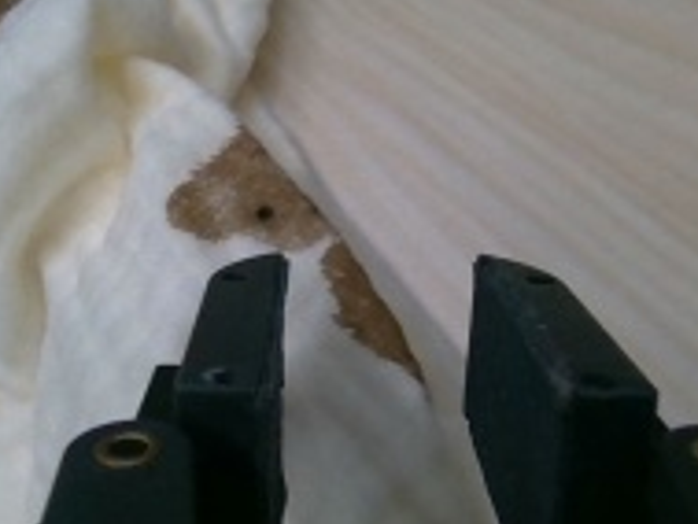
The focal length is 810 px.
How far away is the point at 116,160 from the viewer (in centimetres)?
14.5

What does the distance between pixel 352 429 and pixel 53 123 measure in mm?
79

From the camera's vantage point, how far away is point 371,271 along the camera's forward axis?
157 mm

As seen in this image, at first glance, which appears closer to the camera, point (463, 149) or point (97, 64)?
point (97, 64)

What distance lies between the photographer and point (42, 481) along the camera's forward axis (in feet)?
0.373

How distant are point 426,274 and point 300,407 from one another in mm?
57

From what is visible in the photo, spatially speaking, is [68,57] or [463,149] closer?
[68,57]

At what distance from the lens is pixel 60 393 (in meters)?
0.116

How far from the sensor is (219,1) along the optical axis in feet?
0.557

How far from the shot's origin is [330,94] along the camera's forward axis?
18.3 centimetres

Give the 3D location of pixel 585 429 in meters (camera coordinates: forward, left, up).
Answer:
(0.071, -0.020, -0.015)

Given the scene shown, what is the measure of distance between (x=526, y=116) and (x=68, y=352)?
0.108m

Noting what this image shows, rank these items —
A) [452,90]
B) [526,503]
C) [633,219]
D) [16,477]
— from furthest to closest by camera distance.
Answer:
[452,90] > [633,219] > [16,477] > [526,503]

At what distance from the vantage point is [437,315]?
0.151 m

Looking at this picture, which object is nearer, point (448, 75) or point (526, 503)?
point (526, 503)

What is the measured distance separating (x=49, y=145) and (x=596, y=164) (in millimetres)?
107

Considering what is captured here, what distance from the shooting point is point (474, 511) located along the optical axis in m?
0.122

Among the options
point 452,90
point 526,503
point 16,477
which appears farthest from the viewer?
point 452,90

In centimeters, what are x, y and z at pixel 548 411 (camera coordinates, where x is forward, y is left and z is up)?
(7.3, -1.8, -1.3)

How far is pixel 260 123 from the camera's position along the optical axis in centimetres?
17.8

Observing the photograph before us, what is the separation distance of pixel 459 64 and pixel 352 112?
0.028m

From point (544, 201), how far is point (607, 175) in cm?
1.4

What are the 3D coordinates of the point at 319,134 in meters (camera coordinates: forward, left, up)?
(0.177, 0.007, 0.028)
